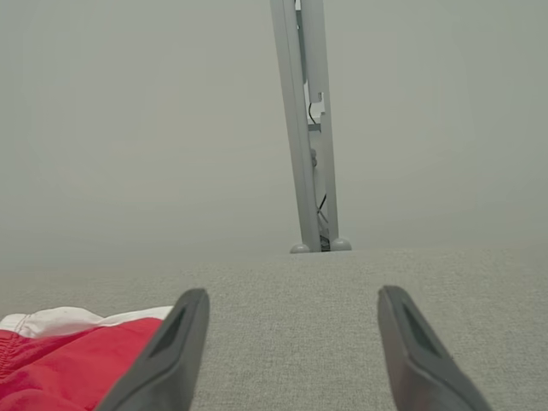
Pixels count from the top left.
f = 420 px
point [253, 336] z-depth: 33.3 centimetres.
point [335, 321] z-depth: 33.8 centimetres.
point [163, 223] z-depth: 81.2 centimetres.
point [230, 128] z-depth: 73.7 centimetres.
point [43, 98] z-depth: 75.3 centimetres.
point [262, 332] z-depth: 33.6 centimetres.
